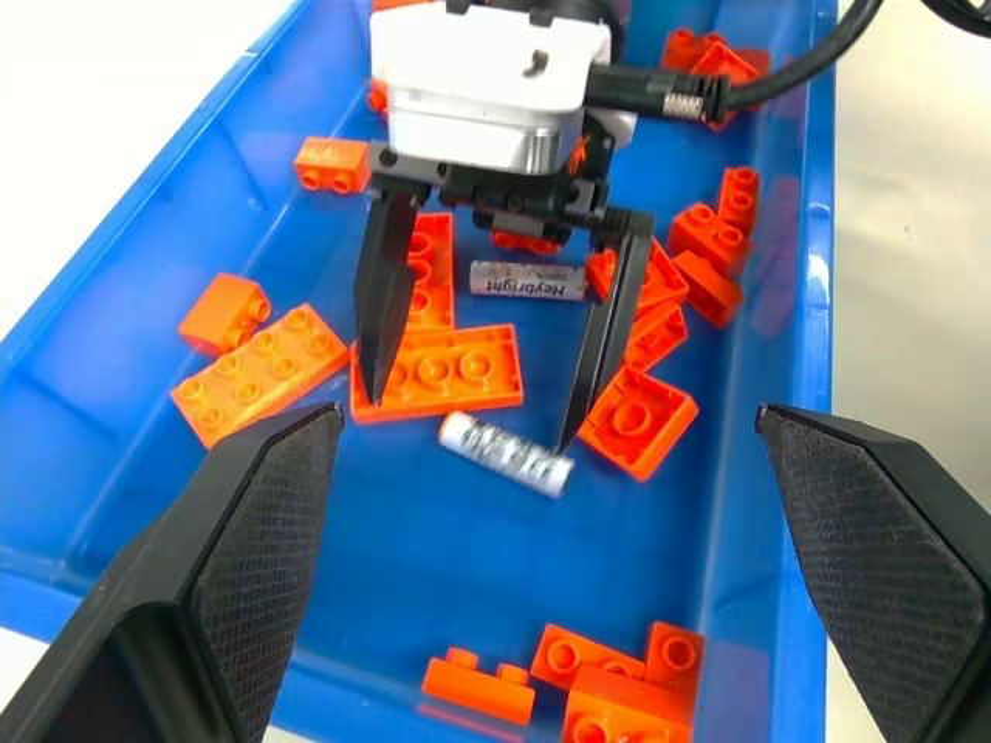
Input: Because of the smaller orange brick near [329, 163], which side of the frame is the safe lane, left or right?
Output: right
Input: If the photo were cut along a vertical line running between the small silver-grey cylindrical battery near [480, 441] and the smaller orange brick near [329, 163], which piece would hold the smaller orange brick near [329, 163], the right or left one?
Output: left
